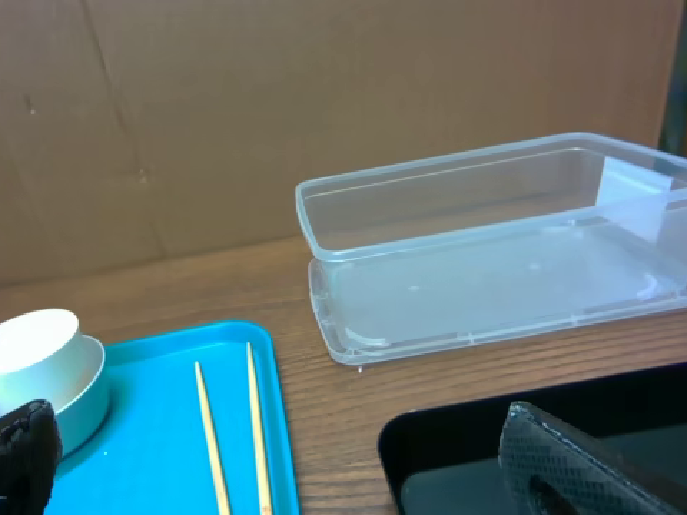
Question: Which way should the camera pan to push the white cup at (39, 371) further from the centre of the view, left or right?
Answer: Right.

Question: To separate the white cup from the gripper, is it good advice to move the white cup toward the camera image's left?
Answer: Yes.

